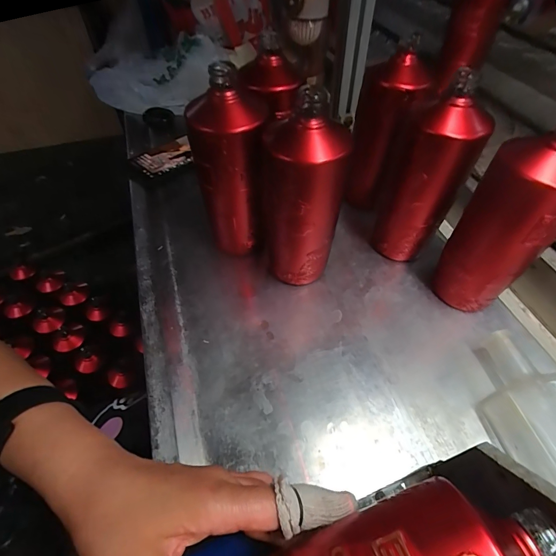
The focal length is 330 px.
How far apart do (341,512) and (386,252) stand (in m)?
0.33

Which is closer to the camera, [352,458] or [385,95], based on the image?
[352,458]

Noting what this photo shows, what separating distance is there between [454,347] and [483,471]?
176 mm

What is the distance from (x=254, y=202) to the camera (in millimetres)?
388

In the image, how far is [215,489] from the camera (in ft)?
0.64

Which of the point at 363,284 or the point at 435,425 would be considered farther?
the point at 363,284

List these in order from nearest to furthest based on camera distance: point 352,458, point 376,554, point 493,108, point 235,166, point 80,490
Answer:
1. point 376,554
2. point 80,490
3. point 352,458
4. point 235,166
5. point 493,108

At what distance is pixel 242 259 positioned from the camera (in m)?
0.45

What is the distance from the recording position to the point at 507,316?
0.41m

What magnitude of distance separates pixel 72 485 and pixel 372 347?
11.46 inches

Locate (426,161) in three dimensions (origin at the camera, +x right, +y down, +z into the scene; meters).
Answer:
(0.160, -0.125, 0.359)

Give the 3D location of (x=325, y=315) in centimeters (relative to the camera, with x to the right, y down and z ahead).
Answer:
(5.7, 4.5, 40.2)

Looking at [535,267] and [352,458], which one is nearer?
[352,458]

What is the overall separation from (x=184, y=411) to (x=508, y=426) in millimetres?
295

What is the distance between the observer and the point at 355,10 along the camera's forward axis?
1.725 feet

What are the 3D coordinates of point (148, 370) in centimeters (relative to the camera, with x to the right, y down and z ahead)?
(-13.4, 9.5, 34.6)

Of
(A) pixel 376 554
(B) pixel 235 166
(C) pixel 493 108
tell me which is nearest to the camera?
(A) pixel 376 554

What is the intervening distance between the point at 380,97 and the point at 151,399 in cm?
43.9

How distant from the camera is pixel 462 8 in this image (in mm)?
588

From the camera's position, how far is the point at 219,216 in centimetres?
42.0

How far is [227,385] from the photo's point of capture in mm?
344

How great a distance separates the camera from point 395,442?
12.26 inches
